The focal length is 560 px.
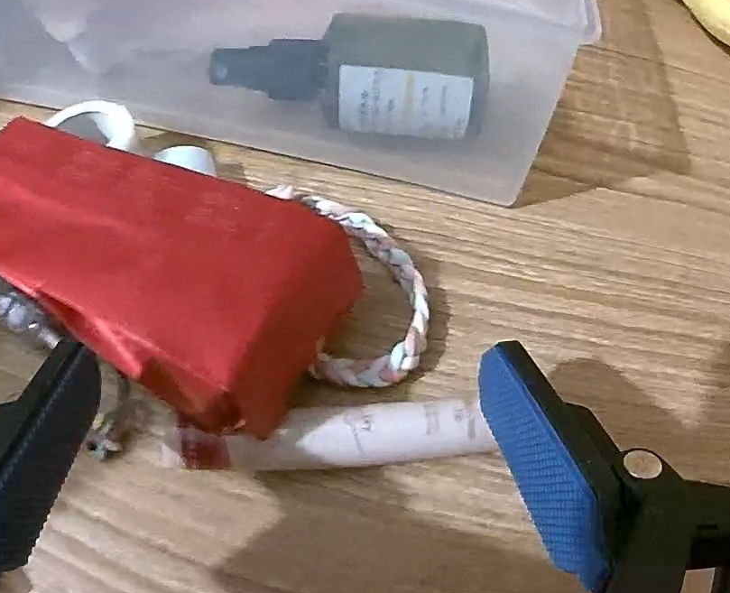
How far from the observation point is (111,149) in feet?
0.489

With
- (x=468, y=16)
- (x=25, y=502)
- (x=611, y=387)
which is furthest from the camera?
(x=611, y=387)

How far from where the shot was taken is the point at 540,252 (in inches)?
6.91

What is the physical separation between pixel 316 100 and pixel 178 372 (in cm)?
9.6

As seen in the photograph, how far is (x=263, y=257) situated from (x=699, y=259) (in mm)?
154

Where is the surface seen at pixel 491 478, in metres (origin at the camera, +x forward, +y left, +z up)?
(0.138, -0.034, -0.048)

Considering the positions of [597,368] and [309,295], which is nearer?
[309,295]

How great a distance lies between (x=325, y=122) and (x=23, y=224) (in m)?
0.098

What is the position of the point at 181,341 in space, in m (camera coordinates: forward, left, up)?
(0.110, 0.037, -0.010)

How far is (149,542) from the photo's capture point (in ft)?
0.403

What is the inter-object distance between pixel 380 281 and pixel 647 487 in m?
0.108

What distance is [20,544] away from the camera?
0.064m

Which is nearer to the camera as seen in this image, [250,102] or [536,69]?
[536,69]

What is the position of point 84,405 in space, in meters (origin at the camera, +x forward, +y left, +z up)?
(0.094, 0.051, -0.022)

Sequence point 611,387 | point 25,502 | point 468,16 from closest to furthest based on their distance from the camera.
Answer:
point 25,502
point 468,16
point 611,387

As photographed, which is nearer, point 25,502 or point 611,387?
point 25,502

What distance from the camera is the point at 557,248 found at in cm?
17.7

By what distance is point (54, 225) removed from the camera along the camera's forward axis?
132 mm

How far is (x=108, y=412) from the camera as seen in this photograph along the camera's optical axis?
13.7 cm

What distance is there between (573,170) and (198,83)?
0.139 meters

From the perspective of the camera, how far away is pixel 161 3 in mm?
140

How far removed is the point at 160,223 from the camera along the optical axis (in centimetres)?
13.3

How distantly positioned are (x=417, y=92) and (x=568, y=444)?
107 mm
